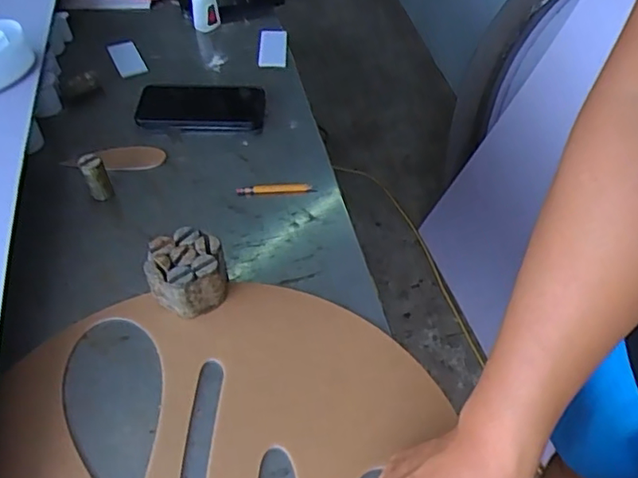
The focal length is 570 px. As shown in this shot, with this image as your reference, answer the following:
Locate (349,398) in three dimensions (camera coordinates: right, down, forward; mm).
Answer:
(27, 142, 509)

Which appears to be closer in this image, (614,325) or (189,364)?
(614,325)

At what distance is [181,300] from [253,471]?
0.165 m

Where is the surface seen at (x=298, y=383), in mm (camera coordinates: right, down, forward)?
(-18, 131, 517)

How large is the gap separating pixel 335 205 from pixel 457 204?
3.037 ft

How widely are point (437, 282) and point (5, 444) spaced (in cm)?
117.9

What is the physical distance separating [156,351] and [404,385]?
0.756 ft

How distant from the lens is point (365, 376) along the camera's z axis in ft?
1.705

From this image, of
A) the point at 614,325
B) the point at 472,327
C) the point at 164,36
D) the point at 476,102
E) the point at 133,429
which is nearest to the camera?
the point at 614,325

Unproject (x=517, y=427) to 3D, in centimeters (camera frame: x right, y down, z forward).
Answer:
(12.0, 11.4, 34.5)

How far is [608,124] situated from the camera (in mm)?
319

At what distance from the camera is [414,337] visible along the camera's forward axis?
54.34 inches

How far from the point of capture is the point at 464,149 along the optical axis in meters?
1.604

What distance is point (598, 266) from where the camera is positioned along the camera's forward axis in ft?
1.076

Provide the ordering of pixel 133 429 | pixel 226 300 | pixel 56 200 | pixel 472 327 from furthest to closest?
1. pixel 472 327
2. pixel 56 200
3. pixel 226 300
4. pixel 133 429

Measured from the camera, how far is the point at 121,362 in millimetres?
528

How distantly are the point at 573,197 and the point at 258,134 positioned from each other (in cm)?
47.6

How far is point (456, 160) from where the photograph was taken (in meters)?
1.619

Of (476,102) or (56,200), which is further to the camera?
(476,102)

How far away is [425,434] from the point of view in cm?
48.7

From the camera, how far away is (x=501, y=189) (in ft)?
4.811

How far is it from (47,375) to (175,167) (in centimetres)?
28.2

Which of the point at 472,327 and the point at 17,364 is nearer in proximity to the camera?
the point at 17,364
